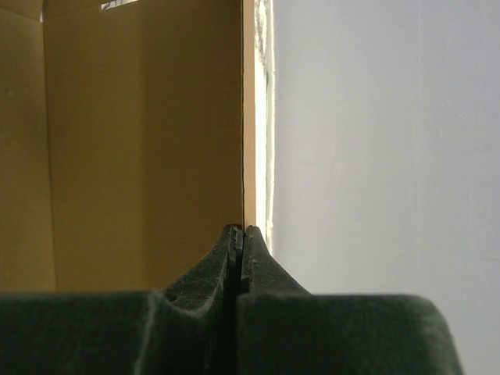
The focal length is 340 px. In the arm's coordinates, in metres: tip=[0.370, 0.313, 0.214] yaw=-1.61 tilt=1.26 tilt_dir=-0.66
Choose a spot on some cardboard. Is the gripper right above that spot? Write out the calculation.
Cardboard: pixel (83, 129)
Going straight down, the gripper lands at: (19, 220)
Error right in the image ≈ 0.027 m
Error up in the image ≈ 0.067 m
Image right, in the arm's axes = (cos(yaw), sin(yaw)) = (cos(-1.61), sin(-1.61)) = (-0.039, -0.999)
Image up, in the arm's axes = (-sin(yaw), cos(yaw)) = (0.999, -0.039)
Move = error right * image right + error up * image up = 0.027 * (-0.039, -0.999) + 0.067 * (0.999, -0.039) = (0.066, -0.030) m
New position = tip + move = (0.370, 0.313) + (0.066, -0.030) = (0.436, 0.283) m
Distance to move = sqrt(0.066^2 + (-0.030)^2) = 0.072 m
Lined up (within 0.02 m)? 0.072 >= 0.02, so no
